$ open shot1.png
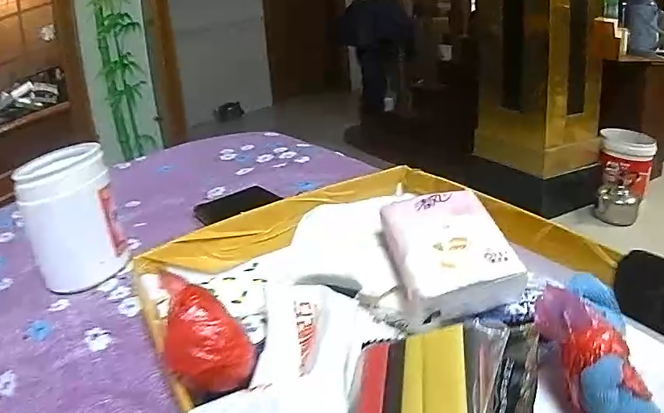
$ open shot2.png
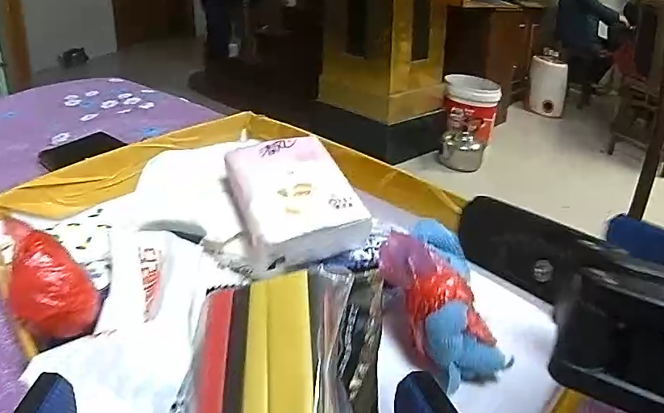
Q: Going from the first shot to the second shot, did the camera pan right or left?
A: right
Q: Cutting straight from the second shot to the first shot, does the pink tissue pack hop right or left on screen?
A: right
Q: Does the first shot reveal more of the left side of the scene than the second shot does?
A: yes
